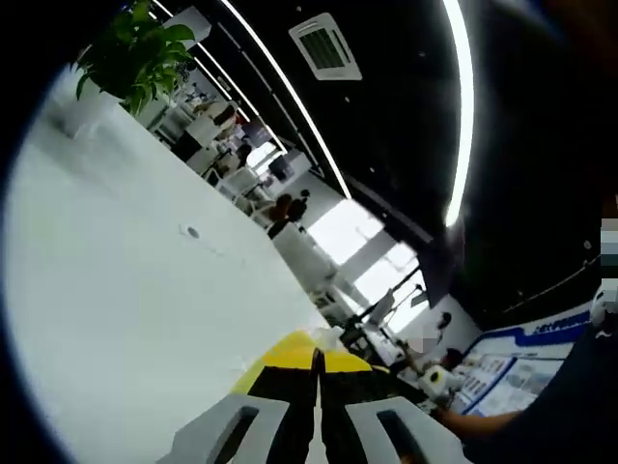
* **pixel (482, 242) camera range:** 236.5 centimeters
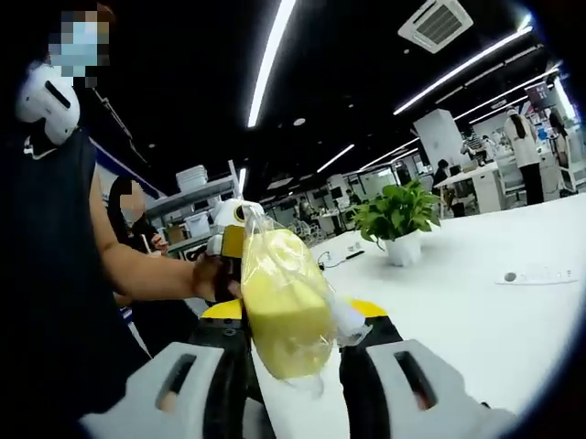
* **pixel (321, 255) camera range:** 135.0 centimeters
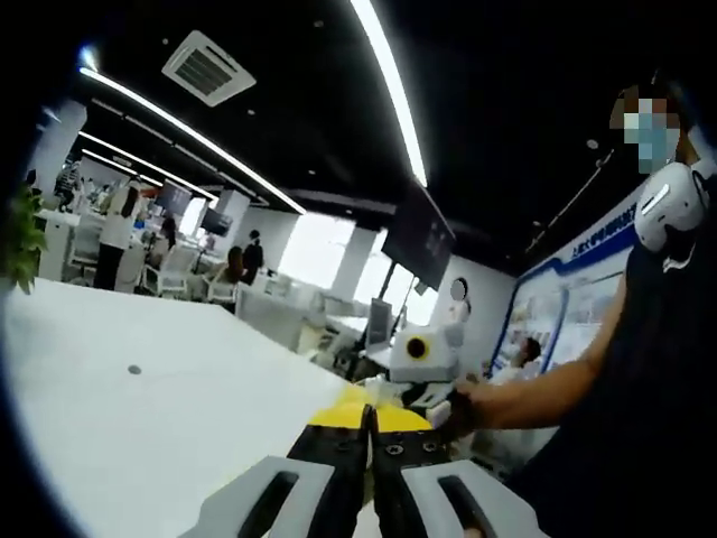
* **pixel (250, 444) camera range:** 33.9 centimeters
